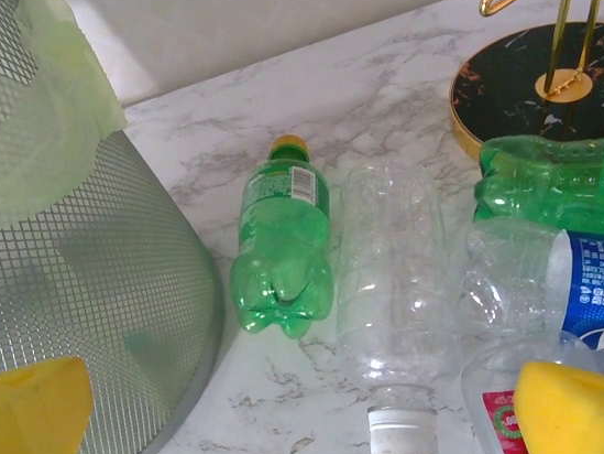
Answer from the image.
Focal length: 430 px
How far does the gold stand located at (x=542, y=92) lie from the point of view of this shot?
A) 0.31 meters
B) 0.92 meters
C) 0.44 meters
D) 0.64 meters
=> A
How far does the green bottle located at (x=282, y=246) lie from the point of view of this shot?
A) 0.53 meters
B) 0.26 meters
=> B
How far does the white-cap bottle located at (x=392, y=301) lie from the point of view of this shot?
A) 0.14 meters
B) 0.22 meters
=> B
